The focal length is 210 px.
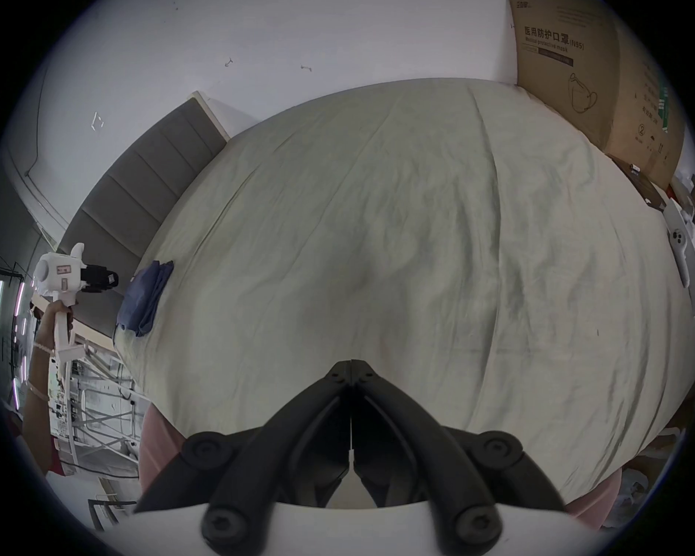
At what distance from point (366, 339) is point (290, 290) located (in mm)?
104

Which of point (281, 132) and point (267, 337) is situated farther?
point (281, 132)

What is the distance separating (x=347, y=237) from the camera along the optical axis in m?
0.241

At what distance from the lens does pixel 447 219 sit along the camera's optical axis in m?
0.211

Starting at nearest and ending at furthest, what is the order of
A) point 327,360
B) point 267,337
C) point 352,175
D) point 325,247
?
point 327,360 → point 267,337 → point 325,247 → point 352,175

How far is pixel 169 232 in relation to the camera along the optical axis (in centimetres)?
49.9

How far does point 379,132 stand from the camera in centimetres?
35.3

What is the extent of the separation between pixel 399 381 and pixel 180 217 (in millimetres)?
728

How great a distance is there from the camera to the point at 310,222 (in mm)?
274

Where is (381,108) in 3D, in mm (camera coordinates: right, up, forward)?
(87, 442, 427)

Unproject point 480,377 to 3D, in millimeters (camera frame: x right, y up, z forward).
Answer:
(107, -80, 134)

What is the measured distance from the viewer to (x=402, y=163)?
0.281m

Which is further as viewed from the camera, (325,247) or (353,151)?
(353,151)

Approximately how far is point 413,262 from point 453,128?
0.319 meters

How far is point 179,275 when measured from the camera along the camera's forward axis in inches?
13.50

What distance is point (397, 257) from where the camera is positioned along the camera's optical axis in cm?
20.9

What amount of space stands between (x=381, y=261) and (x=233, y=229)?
10.96 inches

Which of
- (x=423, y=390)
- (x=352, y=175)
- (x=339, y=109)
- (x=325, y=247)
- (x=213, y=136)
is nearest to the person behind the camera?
(x=423, y=390)

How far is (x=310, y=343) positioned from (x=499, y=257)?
205 mm

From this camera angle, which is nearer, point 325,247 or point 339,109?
point 325,247

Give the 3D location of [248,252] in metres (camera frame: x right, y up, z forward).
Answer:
(-0.147, 0.038, 0.289)

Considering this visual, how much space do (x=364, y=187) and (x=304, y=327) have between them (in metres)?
0.203

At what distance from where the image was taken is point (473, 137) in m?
0.274
